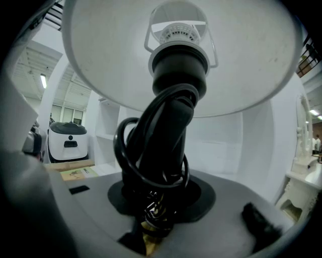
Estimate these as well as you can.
### Is the spot at (207, 144) farther from the camera than the spot at (111, 117), or is it the other way around?
the spot at (111, 117)

### what depth is the spot at (226, 146) at
40.7 cm

### If you stretched a string from the spot at (111, 117) straight to the spot at (226, 146), how long would it be?
90.2 cm

### How far from the spot at (220, 156) is the spot at (207, 144)?
12.8 cm

### How far is it from the spot at (219, 147) over to the spot at (209, 137)?
9.8 cm

### How far away does the spot at (220, 156) sit from the point where this was shot?
41.1 cm

### What's the range from the camera to the spot at (218, 175)?
39.4 cm

